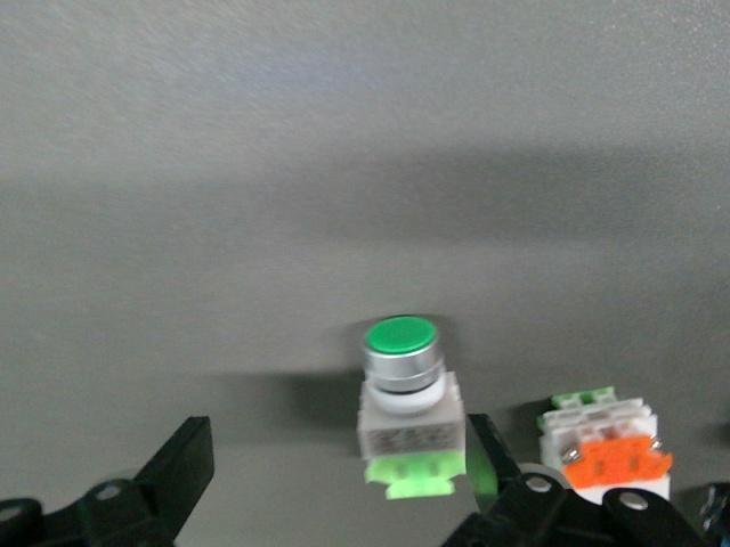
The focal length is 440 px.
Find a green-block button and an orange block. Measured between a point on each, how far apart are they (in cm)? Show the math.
Green-block button: at (402, 335), depth ≈ 15.5 cm
Orange block: at (619, 460), depth ≈ 15.1 cm
Gap across the image ≈ 8.7 cm
Depth gap = 15.5 − 15.1 = 0.4 cm
Total distance = √(gap across the image² + depth gap²) = √(8.7² + 0.4²) = 8.7 cm
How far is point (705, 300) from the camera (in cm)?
15.9
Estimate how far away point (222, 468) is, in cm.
19.8
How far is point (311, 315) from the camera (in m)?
0.17
